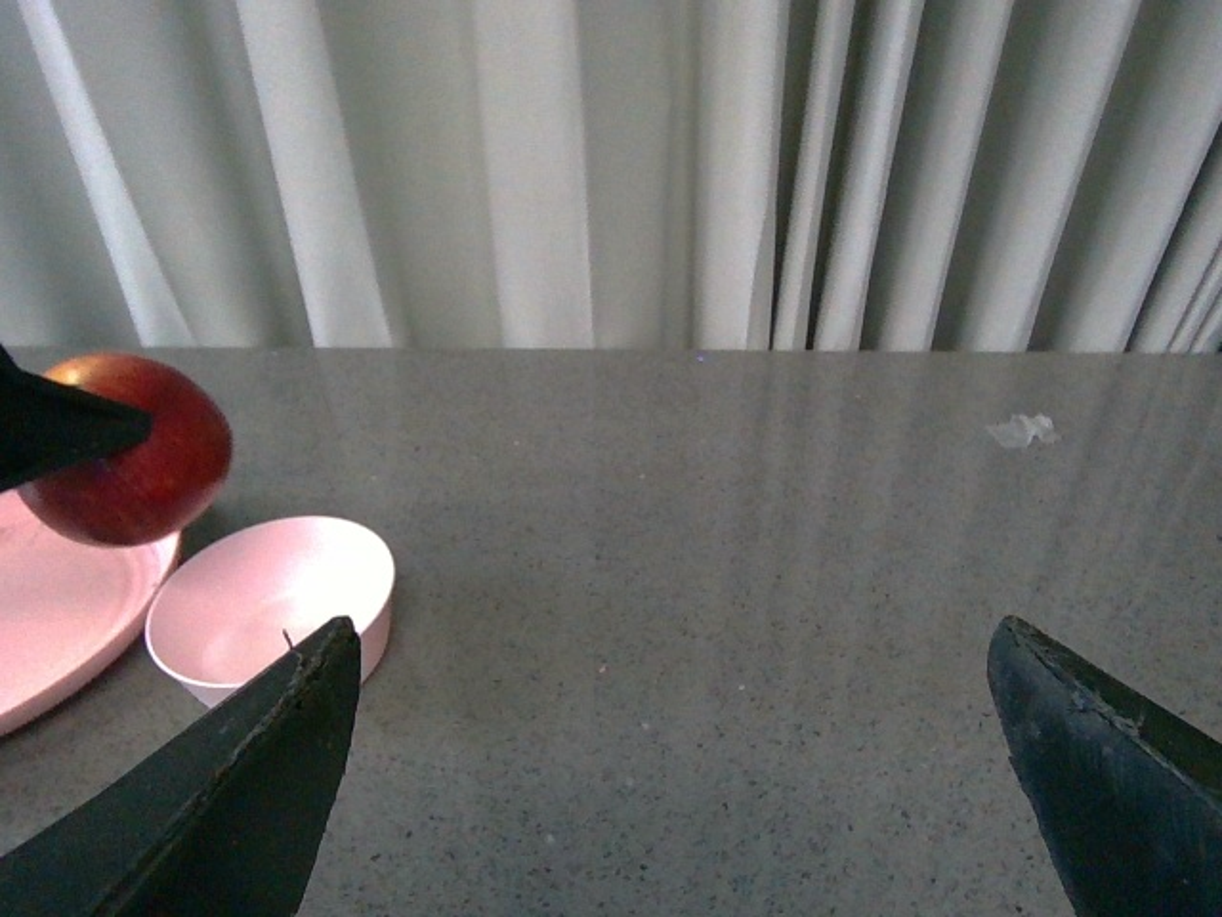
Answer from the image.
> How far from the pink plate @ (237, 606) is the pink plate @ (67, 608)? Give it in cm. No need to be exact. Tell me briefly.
About 10 centimeters.
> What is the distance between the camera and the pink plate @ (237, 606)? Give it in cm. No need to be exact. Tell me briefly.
Depth: 41 centimeters.
